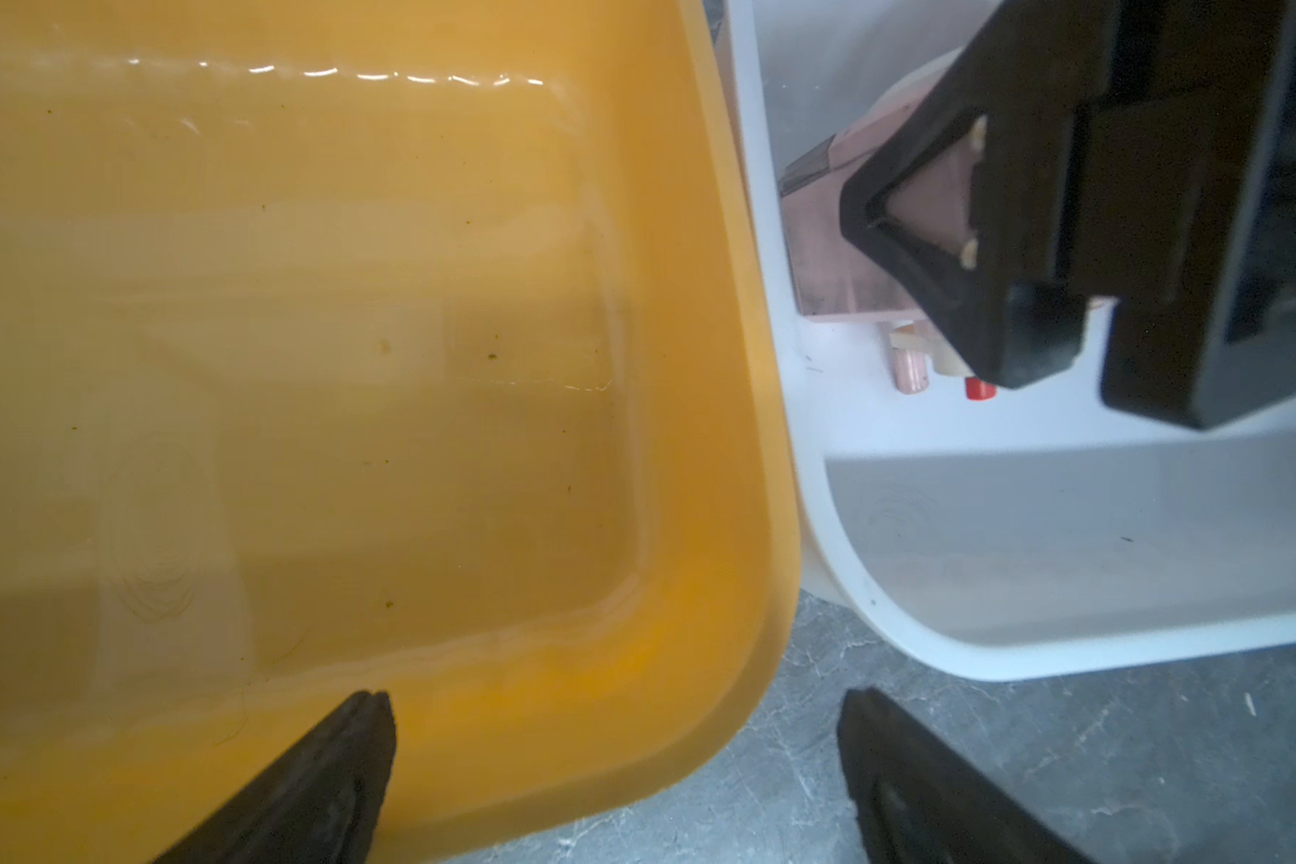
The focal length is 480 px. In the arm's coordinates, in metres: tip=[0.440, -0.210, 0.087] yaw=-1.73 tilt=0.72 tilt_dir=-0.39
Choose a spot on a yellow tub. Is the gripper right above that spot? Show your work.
Yellow tub: pixel (356, 397)
Where the gripper would land: (571, 646)
Offset right in the picture: about -0.076 m
Offset up in the picture: about 0.079 m
Picture right, in the arm's axes = (cos(yaw), sin(yaw)) = (cos(-1.73), sin(-1.73)) = (-0.159, -0.987)
Picture up, in the arm's axes = (-sin(yaw), cos(yaw)) = (0.987, -0.159)
Move = offset right * picture right + offset up * picture up = -0.076 * (-0.159, -0.987) + 0.079 * (0.987, -0.159) = (0.090, 0.062) m
Goal = tip + move = (0.440, -0.210) + (0.090, 0.062) = (0.530, -0.148) m
Length of the move = sqrt(0.090^2 + 0.062^2) = 0.109 m
Lined up (within 0.02 m)? 0.109 >= 0.02, so no
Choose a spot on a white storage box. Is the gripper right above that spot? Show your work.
White storage box: pixel (1037, 532)
Where the gripper would land: (571, 646)
Offset right in the picture: about 0.204 m
Offset up in the picture: about 0.035 m
Picture right, in the arm's axes = (cos(yaw), sin(yaw)) = (cos(-1.73), sin(-1.73)) = (-0.159, -0.987)
Picture up, in the arm's axes = (-sin(yaw), cos(yaw)) = (0.987, -0.159)
Move = offset right * picture right + offset up * picture up = 0.204 * (-0.159, -0.987) + 0.035 * (0.987, -0.159) = (0.002, -0.207) m
Goal = tip + move = (0.440, -0.210) + (0.002, -0.207) = (0.442, -0.417) m
Length of the move = sqrt(0.002^2 + (-0.207)^2) = 0.207 m
Lined up (within 0.02 m)? 0.207 >= 0.02, so no
